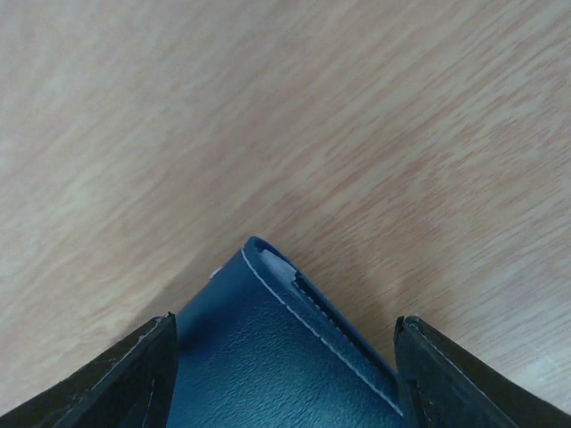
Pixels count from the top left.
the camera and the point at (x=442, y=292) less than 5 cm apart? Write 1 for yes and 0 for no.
0
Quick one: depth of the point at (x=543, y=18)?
8.3 cm
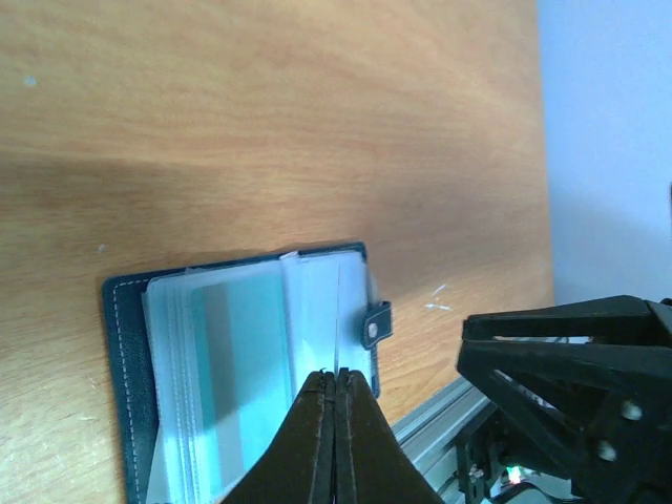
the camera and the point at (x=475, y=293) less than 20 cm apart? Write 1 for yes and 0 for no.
0
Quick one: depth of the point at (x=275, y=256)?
21.4 cm
